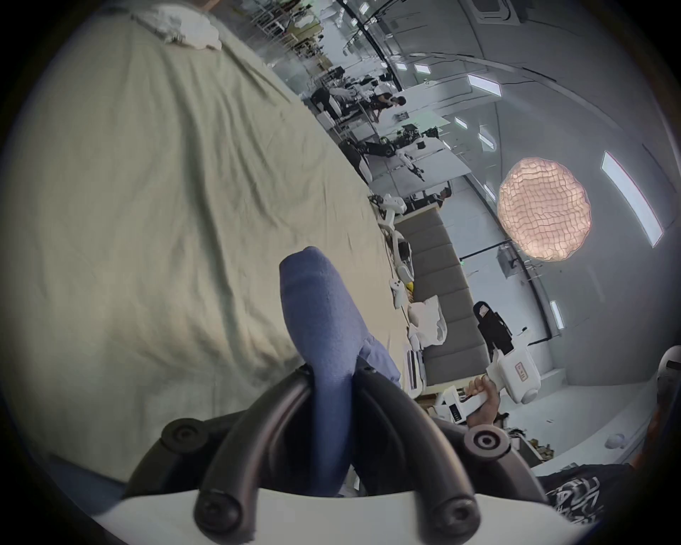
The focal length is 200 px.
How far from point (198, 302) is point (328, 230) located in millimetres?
346

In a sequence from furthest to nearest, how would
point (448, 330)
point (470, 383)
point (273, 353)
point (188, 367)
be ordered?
point (448, 330) → point (470, 383) → point (273, 353) → point (188, 367)

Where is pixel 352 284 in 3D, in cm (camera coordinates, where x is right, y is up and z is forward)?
(2.8, -2.7, 48.7)

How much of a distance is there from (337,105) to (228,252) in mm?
4022

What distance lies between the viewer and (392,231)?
105.4cm

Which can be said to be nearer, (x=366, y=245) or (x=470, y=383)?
(x=470, y=383)

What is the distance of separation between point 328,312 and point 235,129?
0.364 meters

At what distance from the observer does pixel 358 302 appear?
487 millimetres

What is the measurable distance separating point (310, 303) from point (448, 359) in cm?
105.4

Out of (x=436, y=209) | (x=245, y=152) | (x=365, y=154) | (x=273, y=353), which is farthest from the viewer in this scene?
(x=365, y=154)

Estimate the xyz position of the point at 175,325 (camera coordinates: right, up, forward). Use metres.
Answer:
(-0.144, -0.046, 0.133)

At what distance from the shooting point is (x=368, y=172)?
2673mm

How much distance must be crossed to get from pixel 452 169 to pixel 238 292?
11.138 feet

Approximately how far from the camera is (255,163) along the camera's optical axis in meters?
0.294

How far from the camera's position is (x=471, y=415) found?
28.1 centimetres

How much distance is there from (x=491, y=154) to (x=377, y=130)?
16.721 feet

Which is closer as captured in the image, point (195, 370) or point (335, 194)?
point (195, 370)

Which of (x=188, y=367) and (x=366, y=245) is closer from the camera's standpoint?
(x=188, y=367)

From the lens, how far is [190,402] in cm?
11.6

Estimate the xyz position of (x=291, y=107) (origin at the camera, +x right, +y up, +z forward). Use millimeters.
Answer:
(-172, 577, 532)

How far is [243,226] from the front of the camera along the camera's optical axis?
240 mm

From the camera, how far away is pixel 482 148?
5165 millimetres

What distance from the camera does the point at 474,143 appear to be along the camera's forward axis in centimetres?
517.1
